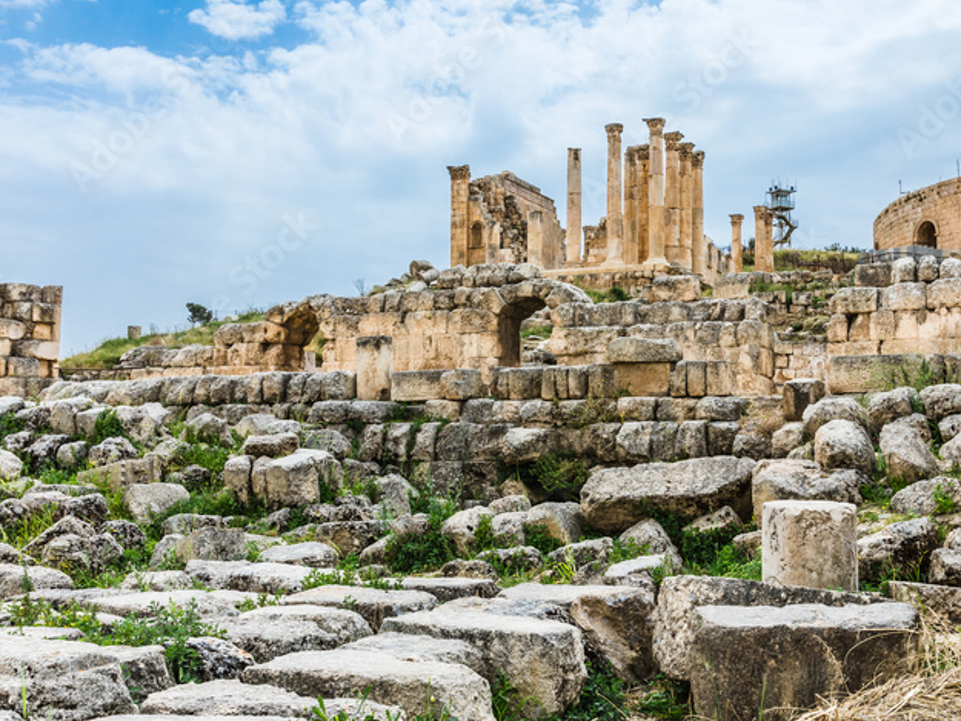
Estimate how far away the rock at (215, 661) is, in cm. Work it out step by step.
Edges: (186, 641), (254, 664)
Physical size ≈ 30.5 cm
Apparent size = √((254 − 186)² + (664 − 641)²) = 72 px
Focal length ≈ 970 px
Distance from the camera = focal length × physical size ÷ apparent size = 970 × 30.5 ÷ 72 = 410.9 cm
